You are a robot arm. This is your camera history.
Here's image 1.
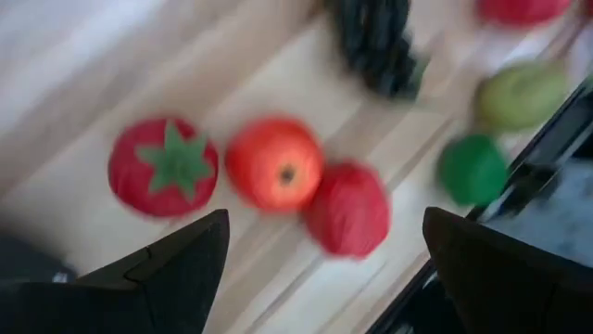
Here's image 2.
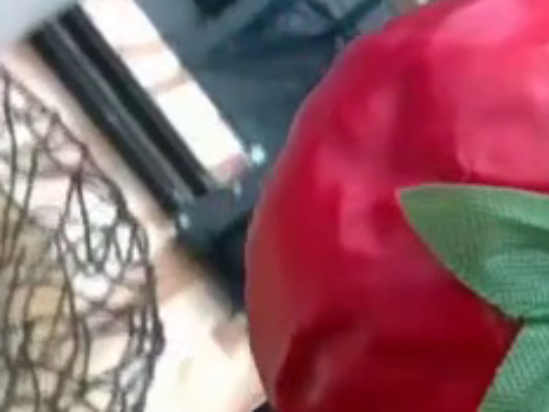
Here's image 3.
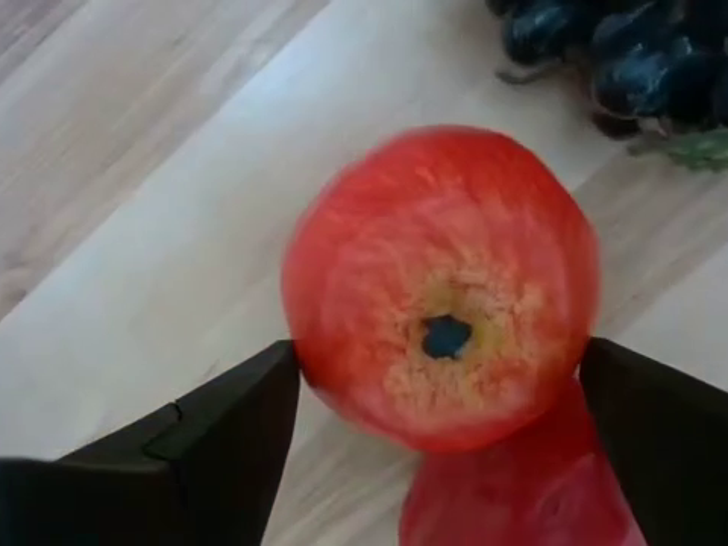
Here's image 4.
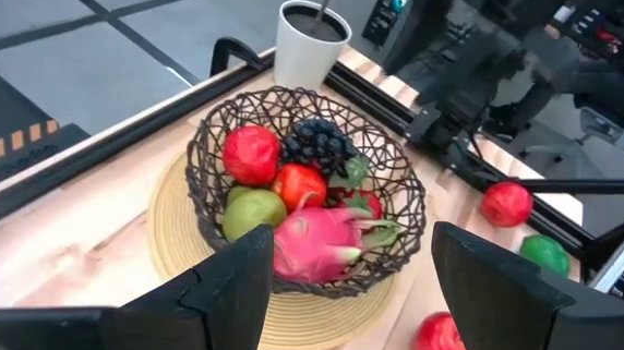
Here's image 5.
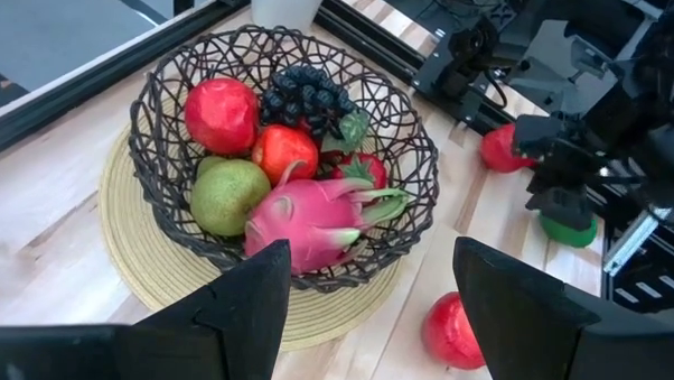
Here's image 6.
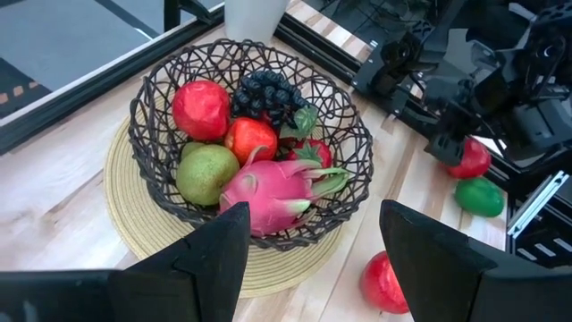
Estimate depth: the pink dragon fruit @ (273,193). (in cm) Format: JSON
{"estimate_cm": 31.9}
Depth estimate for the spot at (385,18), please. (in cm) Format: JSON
{"estimate_cm": 240.2}
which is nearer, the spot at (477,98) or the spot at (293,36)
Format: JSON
{"estimate": "spot at (477,98)"}
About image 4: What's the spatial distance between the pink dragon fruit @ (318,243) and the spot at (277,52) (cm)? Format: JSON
{"estimate_cm": 42.0}
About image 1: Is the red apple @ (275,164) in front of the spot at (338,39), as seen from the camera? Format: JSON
{"estimate": true}
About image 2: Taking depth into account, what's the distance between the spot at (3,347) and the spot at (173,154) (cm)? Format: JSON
{"estimate_cm": 30.0}
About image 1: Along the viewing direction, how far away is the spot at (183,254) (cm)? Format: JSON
{"estimate_cm": 7.4}
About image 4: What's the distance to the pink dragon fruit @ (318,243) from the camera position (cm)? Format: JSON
{"estimate_cm": 38.1}
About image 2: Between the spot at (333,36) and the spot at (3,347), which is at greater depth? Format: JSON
{"estimate": "spot at (333,36)"}
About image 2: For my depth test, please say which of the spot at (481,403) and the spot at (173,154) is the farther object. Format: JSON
{"estimate": "spot at (173,154)"}
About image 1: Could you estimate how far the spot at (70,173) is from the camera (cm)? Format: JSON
{"estimate_cm": 20.4}
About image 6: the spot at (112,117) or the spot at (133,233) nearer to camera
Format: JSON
{"estimate": "spot at (133,233)"}
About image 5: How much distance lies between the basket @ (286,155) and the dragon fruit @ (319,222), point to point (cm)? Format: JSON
{"estimate_cm": 10.2}
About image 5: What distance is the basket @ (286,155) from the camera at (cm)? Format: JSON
{"estimate_cm": 38.7}
